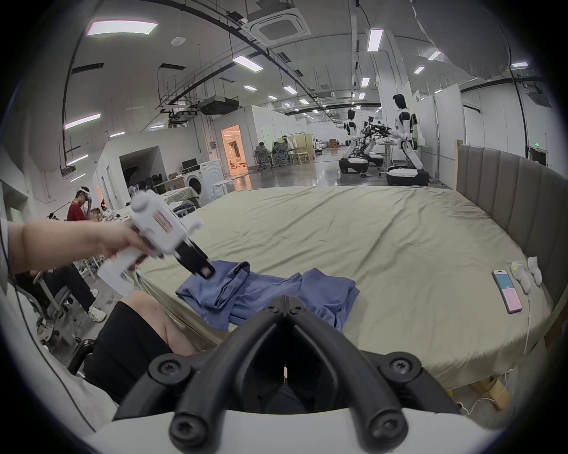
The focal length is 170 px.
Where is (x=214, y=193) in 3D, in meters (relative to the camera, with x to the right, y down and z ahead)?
(-1.185, -0.581, 2.707)

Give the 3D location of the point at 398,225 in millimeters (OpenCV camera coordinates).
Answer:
(449, -8, 559)

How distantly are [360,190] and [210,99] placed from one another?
7.359 meters

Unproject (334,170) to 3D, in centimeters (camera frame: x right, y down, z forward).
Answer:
(151.6, -171.2, 472.2)

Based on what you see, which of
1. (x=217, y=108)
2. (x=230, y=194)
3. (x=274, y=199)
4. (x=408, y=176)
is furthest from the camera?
(x=217, y=108)

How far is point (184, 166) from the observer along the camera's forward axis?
6542mm

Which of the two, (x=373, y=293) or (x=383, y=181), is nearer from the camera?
(x=373, y=293)

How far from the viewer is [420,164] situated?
6.449ft

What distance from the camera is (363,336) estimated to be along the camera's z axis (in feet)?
0.813

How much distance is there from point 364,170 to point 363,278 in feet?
13.053

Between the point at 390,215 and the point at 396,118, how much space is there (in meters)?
2.439

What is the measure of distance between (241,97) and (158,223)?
9.711 metres

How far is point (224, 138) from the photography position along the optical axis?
7.392 meters

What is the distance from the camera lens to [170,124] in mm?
5768

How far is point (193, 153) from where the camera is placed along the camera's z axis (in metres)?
6.969

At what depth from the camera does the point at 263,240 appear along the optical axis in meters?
0.623

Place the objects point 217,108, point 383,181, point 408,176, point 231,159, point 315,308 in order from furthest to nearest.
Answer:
point 231,159 > point 217,108 > point 383,181 > point 408,176 > point 315,308

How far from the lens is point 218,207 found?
3.837ft

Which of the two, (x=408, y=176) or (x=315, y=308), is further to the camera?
(x=408, y=176)

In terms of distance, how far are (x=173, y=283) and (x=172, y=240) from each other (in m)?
0.298

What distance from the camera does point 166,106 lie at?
13.656ft

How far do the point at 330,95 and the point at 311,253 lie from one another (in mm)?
9545

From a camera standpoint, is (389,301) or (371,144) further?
(371,144)
